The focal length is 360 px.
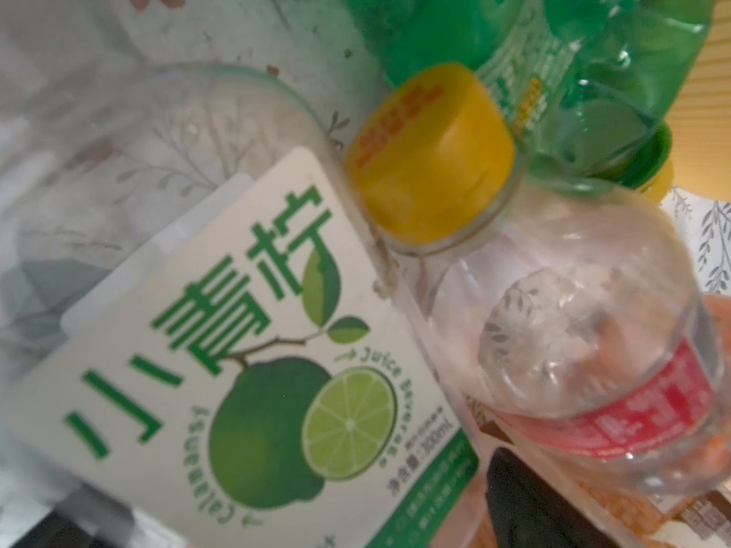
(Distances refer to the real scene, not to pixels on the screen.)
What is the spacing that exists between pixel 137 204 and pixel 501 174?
7.6cm

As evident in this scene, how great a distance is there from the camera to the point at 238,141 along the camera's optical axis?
3.30 inches

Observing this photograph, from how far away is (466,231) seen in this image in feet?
0.223

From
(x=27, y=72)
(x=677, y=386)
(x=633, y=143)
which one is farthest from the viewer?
(x=633, y=143)

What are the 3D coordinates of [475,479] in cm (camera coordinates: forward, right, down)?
(10.1, 2.8, 5.1)

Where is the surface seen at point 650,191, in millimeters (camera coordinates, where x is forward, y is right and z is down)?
(124, 85, -24)

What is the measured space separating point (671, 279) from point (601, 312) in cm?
1.6

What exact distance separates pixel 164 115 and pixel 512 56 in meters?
0.076

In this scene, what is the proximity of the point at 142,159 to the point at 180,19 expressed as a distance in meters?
0.029

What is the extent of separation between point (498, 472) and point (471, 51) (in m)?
0.091

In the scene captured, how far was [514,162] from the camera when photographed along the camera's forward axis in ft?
0.225

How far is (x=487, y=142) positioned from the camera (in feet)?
0.210

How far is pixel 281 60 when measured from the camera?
0.084 metres

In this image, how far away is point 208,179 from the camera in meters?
0.082

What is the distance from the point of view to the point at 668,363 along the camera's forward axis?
83 millimetres

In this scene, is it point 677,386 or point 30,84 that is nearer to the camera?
point 30,84

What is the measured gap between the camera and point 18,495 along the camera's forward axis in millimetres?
77

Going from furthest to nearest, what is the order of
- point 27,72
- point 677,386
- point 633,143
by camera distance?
point 633,143 → point 677,386 → point 27,72

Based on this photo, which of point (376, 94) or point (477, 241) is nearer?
point (477, 241)

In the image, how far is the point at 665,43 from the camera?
0.311 feet

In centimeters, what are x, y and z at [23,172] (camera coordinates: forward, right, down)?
(6.3, -7.0, -1.9)

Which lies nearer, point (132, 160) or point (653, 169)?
point (132, 160)

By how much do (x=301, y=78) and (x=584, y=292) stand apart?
7.9 cm
